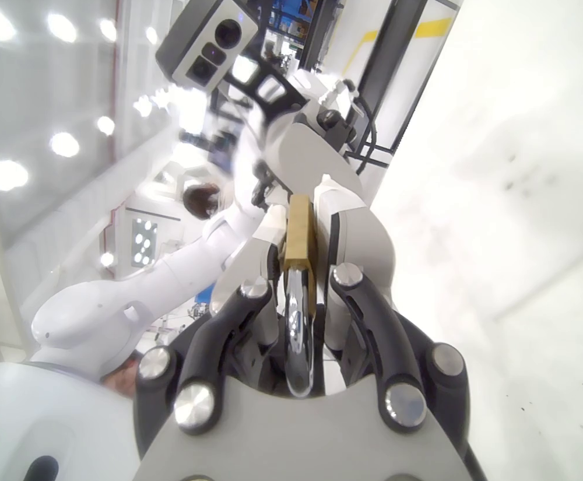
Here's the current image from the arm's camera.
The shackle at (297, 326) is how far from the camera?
9.6cm
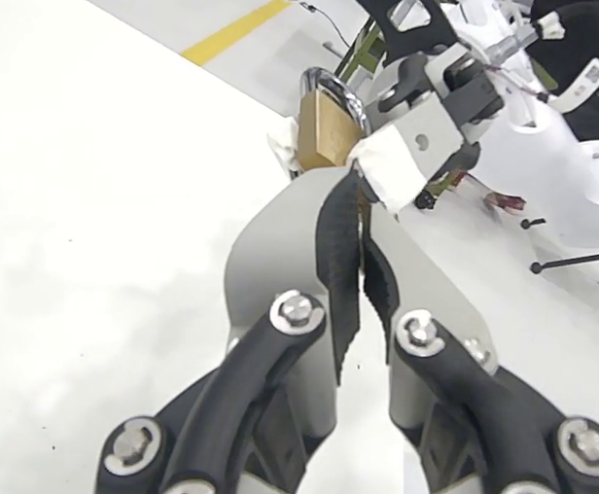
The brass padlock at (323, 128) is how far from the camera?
14.0cm
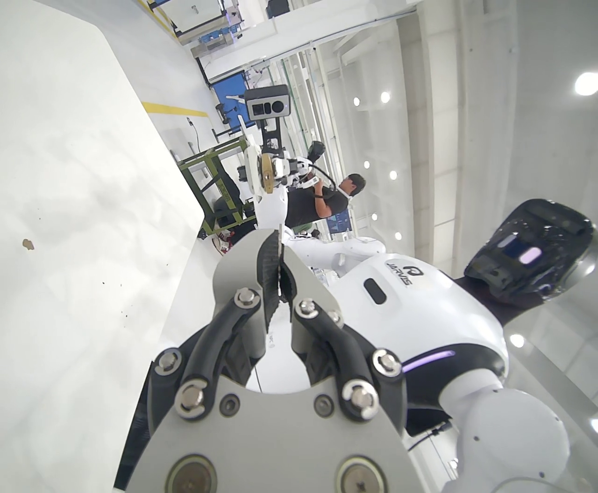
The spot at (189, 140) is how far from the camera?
288.6cm
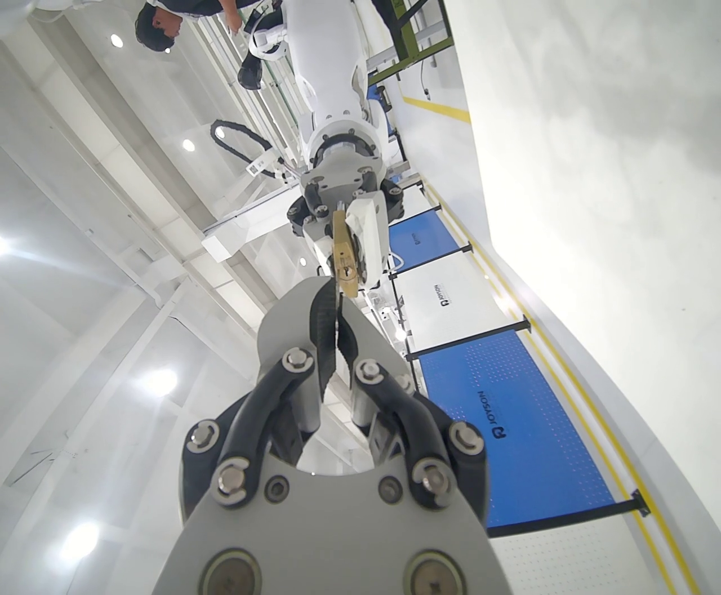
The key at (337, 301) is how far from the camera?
12.2cm
